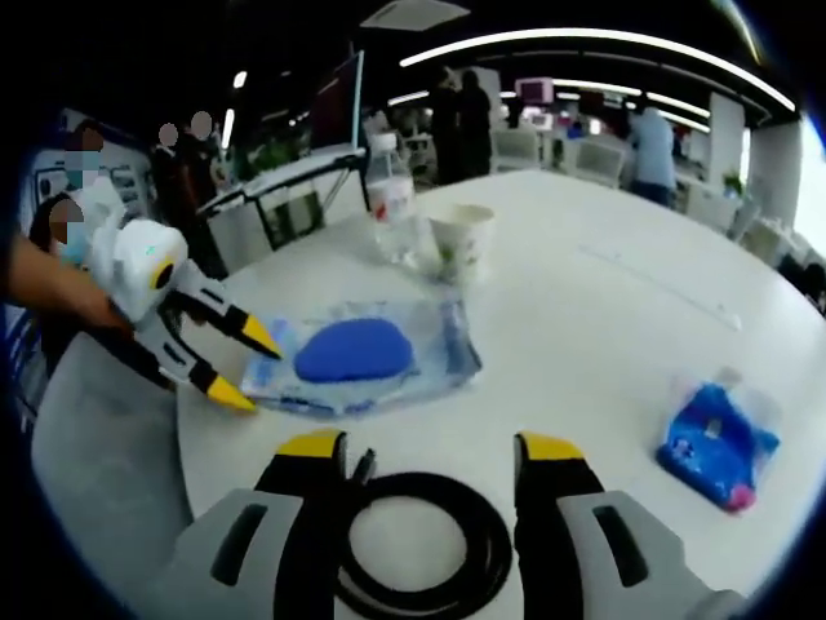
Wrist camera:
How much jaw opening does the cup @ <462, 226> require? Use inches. 2.3
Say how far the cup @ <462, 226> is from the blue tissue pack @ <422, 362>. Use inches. 5.4
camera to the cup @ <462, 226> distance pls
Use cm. 26.2
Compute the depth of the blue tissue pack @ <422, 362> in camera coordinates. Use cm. 23.2
